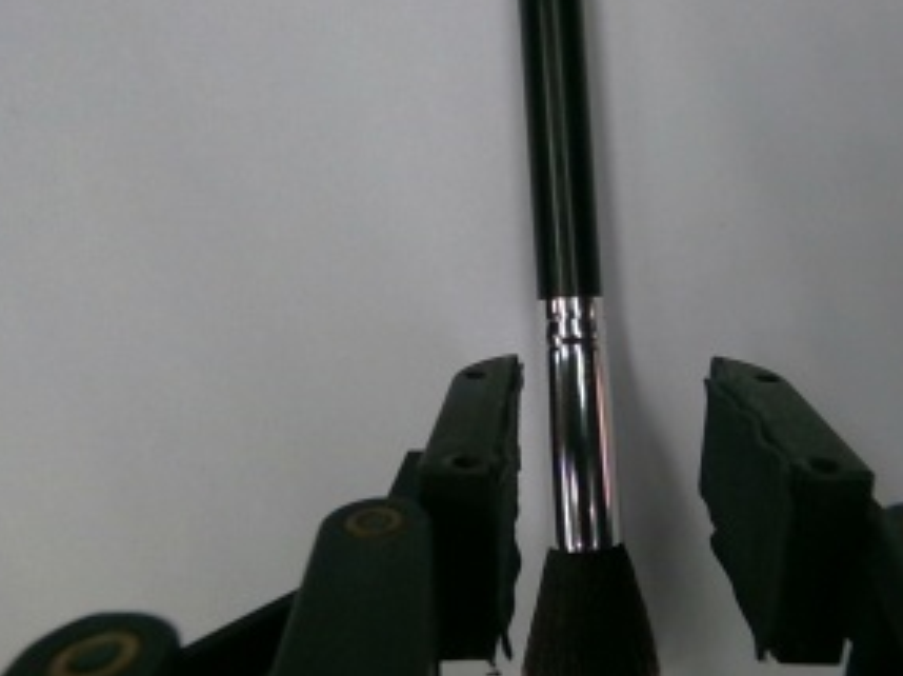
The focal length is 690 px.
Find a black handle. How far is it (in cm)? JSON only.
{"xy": [547, 118], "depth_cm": 12.4}
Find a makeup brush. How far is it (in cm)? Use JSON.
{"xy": [588, 664], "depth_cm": 12.0}
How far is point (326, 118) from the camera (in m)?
0.13
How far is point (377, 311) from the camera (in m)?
0.14
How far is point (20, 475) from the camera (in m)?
0.14
